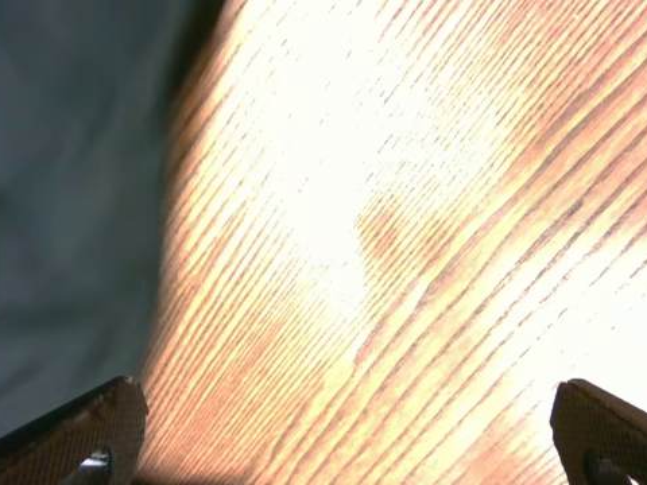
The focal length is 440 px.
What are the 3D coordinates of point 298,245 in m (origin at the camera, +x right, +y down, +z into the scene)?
(-0.012, 0.002, 0.222)

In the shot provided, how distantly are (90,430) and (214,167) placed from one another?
163 millimetres

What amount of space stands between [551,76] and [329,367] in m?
0.173

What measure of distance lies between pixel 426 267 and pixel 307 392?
3.80 inches

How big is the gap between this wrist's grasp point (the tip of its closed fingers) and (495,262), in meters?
0.129

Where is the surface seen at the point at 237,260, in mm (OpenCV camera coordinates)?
(-45, 9, 233)

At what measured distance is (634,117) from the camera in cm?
17.0

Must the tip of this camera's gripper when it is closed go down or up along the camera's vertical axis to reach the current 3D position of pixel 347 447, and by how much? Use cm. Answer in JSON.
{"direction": "down", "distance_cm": 7.9}

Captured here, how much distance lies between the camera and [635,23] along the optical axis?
0.535ft

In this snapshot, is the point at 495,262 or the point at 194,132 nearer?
the point at 495,262

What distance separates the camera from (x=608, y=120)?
0.173 m

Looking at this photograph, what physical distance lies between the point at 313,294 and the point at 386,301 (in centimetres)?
3.8

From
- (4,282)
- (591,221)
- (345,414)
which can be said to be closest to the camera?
(591,221)

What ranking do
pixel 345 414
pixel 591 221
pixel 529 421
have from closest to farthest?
pixel 591 221, pixel 529 421, pixel 345 414

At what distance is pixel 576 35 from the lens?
0.170 meters

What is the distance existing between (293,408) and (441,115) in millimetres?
173

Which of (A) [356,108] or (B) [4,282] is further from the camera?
(B) [4,282]

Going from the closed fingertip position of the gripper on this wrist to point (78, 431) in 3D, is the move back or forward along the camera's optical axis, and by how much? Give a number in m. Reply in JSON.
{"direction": "back", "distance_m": 0.020}

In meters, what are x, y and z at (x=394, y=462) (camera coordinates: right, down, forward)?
(0.039, 0.120, 0.235)

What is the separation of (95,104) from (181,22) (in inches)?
2.57

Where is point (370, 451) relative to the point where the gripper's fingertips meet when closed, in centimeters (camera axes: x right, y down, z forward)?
(2.0, 8.0, 14.3)

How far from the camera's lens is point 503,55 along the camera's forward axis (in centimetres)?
17.8

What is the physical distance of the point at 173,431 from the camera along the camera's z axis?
27.1 cm

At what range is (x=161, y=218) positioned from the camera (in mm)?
240

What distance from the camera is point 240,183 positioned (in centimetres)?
22.3

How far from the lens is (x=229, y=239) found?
0.232 meters

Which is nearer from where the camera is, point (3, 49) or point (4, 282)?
point (3, 49)
